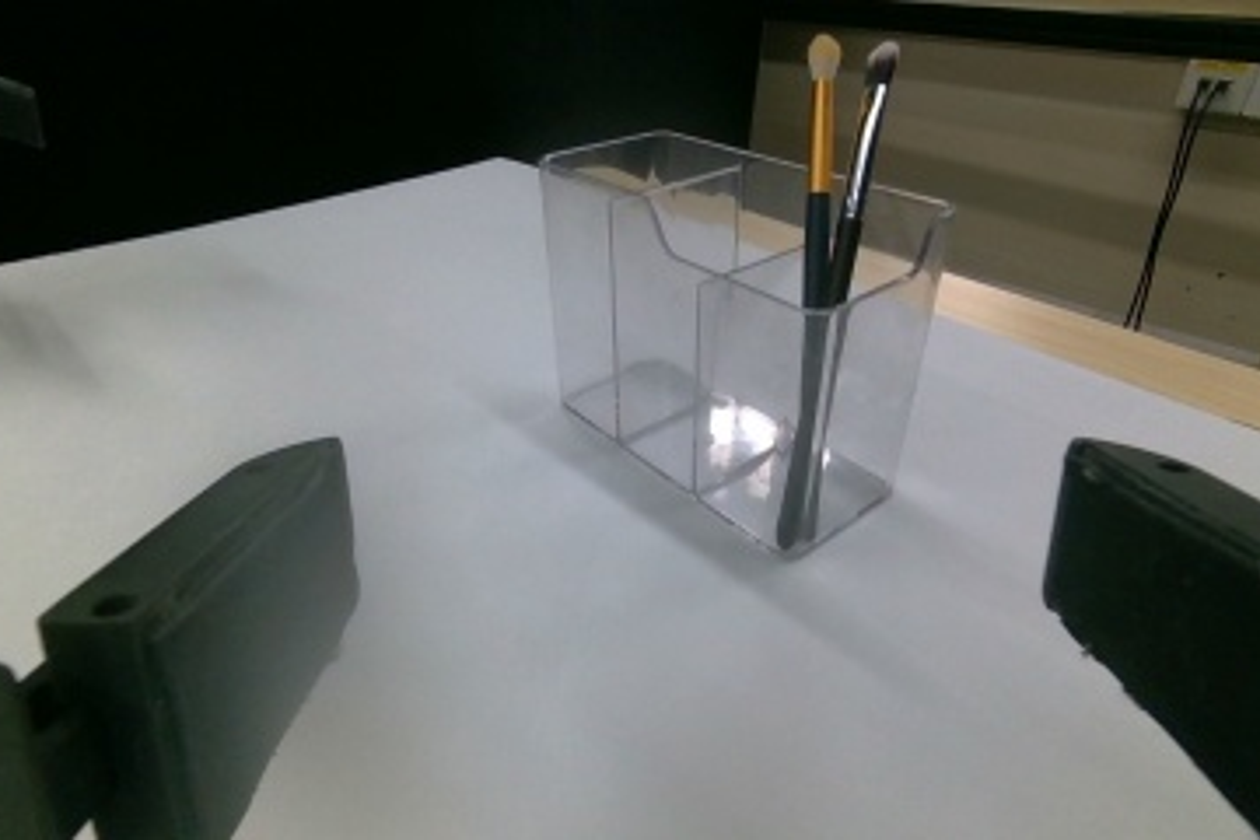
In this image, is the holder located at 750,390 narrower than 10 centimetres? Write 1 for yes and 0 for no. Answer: 0
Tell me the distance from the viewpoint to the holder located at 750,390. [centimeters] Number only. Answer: 21.6
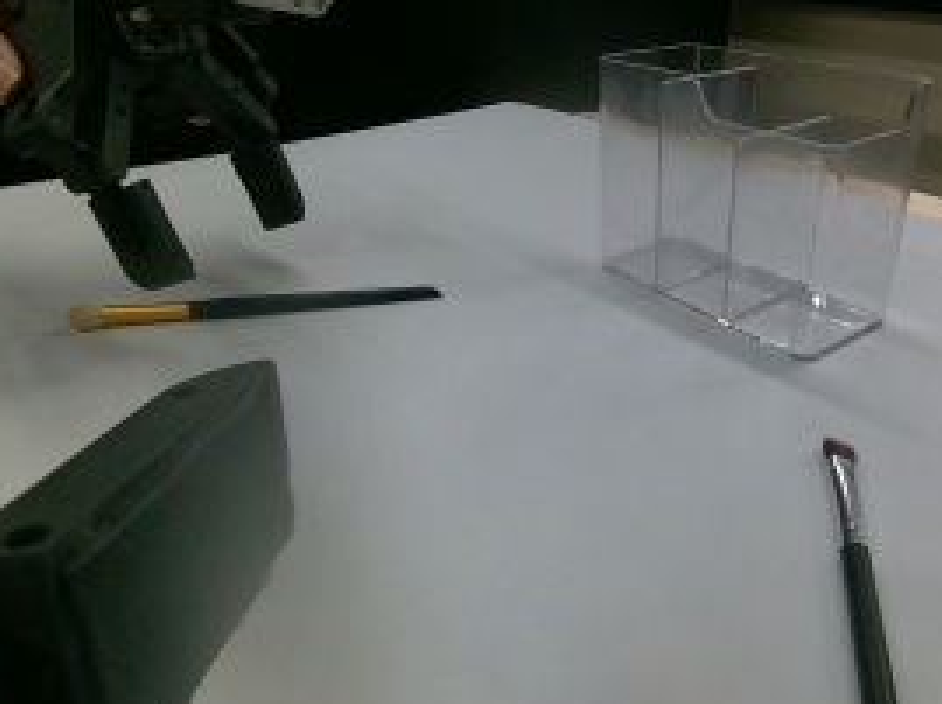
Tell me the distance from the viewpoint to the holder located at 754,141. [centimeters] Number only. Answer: 27.5
